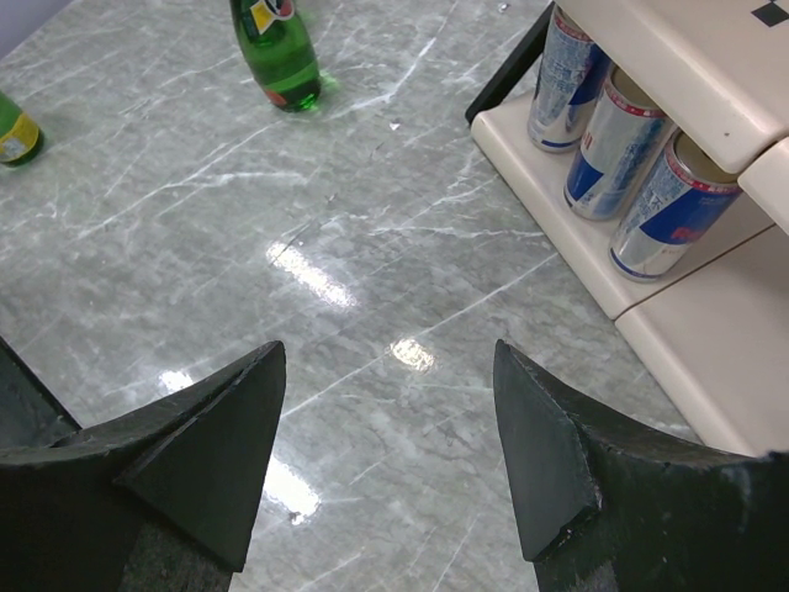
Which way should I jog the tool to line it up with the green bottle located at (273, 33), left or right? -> Left.
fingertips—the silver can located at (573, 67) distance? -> 306 mm.
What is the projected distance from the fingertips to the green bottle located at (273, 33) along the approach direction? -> 383 mm.
